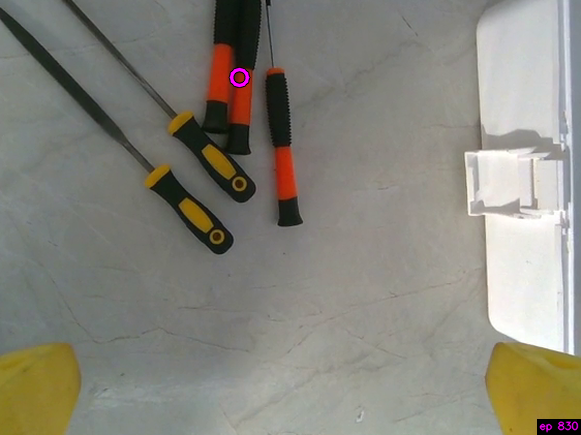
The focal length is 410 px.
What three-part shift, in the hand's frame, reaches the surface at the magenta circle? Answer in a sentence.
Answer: Head 0.9 in left, 1.6 in up and 6.9 in forward.
